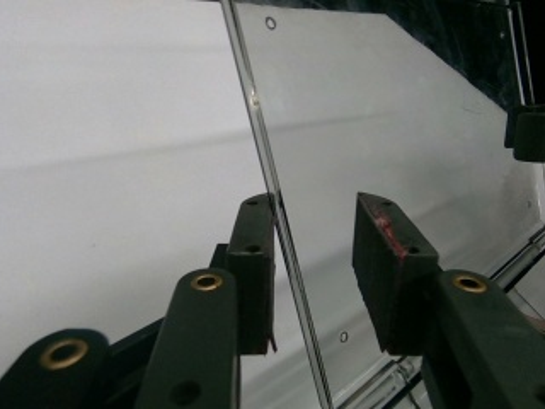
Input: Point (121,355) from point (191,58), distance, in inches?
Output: ~10.0 in
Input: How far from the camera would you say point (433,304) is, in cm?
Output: Roughly 7.3 cm.
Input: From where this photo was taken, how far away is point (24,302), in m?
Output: Depth: 0.136 m.
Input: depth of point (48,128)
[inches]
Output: Roughly 7.5 in from the viewpoint.
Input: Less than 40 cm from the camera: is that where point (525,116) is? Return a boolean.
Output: true
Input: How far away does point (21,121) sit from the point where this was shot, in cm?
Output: It's roughly 18.6 cm from the lens.
